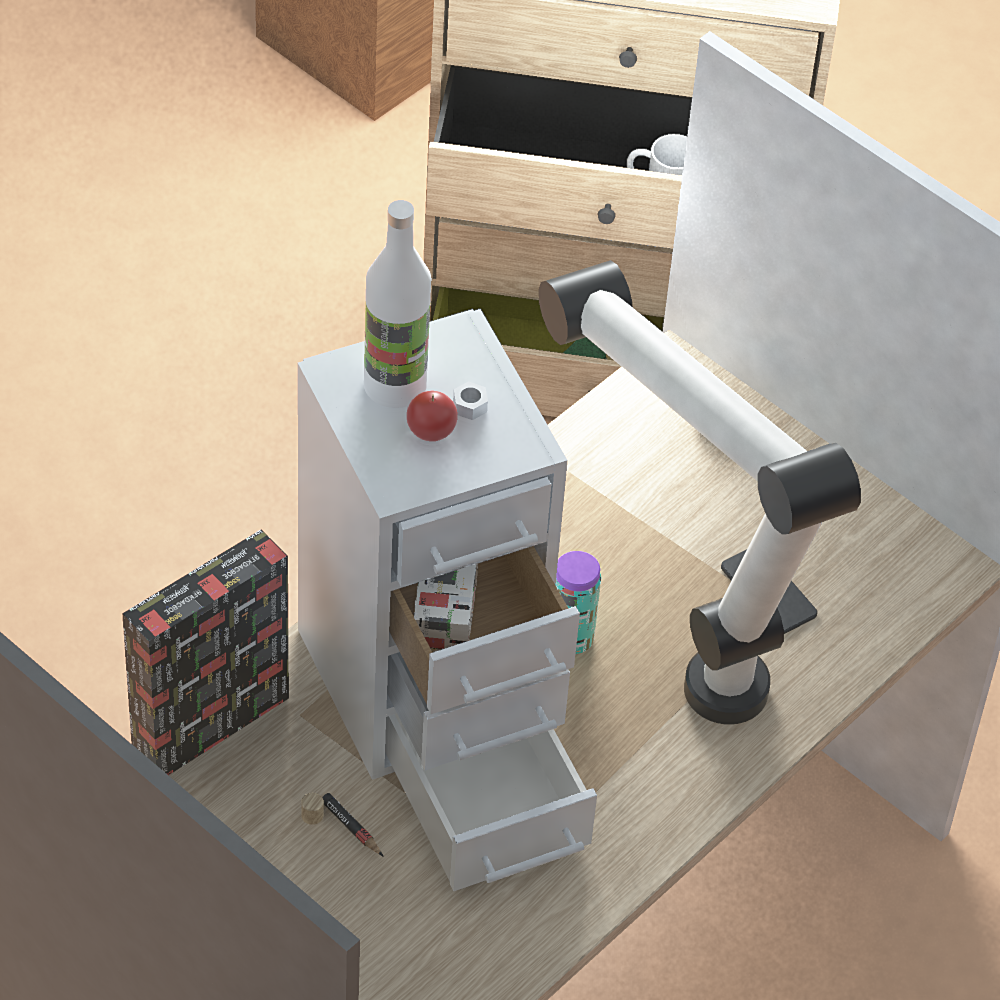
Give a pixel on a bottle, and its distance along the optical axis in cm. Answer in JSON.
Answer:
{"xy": [397, 315], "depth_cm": 379.6}

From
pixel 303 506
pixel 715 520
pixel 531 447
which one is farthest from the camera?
pixel 715 520

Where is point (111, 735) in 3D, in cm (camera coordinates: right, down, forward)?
(-42.9, 26.0, 361.3)

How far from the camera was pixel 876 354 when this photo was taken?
174.65 inches

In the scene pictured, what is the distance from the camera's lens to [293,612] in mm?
5231

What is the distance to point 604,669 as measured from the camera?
436.1 cm

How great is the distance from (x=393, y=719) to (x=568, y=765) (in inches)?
9.10

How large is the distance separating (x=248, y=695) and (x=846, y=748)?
1.199 meters

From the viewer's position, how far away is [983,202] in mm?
5886

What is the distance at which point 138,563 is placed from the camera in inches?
207.82

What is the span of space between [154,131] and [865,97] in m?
1.308

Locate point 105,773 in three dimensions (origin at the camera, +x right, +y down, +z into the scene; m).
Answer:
(-0.441, 0.306, 3.656)

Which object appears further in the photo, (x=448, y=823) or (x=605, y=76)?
(x=605, y=76)

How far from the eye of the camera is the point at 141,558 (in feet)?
17.340

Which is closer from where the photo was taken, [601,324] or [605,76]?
[601,324]

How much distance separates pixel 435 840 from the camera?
4.126 meters

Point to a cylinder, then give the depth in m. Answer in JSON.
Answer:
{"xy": [312, 808], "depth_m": 4.160}

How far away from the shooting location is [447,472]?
12.676ft

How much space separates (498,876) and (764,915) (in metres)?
0.958
